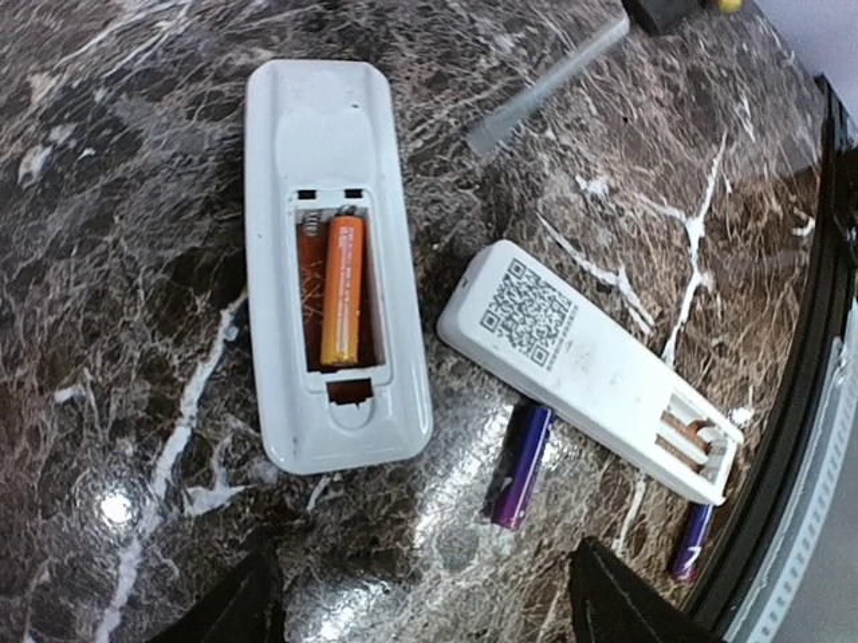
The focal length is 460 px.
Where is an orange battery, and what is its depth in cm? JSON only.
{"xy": [341, 311], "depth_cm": 12.3}
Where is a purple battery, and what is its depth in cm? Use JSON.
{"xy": [514, 501], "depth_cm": 14.4}
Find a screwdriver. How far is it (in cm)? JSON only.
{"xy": [514, 113], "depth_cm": 17.7}
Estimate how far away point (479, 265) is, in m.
0.14
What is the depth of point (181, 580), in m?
0.11
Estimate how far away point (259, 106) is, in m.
0.13
